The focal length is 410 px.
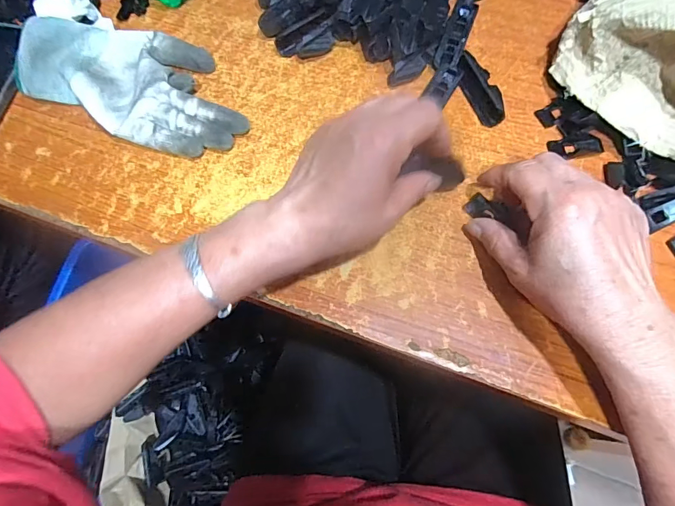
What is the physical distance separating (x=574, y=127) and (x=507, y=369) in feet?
0.691

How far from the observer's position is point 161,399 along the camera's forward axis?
2.367 feet

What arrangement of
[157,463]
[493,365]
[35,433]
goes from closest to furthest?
[35,433] → [493,365] → [157,463]

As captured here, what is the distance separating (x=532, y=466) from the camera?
1.381ft

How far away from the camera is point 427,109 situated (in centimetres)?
25.9

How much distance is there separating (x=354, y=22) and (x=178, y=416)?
2.165 feet

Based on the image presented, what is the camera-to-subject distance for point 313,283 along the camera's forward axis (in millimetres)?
311

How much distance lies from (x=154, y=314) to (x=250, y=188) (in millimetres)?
140

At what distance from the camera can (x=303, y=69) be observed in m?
0.383

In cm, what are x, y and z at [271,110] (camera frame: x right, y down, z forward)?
(-5.9, -12.8, 36.8)

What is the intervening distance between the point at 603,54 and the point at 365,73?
0.192 metres

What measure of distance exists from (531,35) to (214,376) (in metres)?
0.702

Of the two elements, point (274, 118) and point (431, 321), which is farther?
point (274, 118)

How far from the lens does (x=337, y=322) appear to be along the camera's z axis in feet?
0.988

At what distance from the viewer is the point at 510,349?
294 mm

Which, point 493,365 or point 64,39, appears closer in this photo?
point 493,365

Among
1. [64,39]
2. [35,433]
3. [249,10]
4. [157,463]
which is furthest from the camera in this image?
[157,463]

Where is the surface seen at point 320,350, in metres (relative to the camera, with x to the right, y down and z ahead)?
(-0.018, 0.100, 0.423)

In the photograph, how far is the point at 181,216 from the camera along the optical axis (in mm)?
333

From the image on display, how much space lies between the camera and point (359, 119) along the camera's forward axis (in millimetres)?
245

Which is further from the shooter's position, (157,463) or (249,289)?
(157,463)

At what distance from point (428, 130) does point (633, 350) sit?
169 millimetres

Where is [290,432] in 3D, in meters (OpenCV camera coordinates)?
(-0.048, 0.182, 0.417)
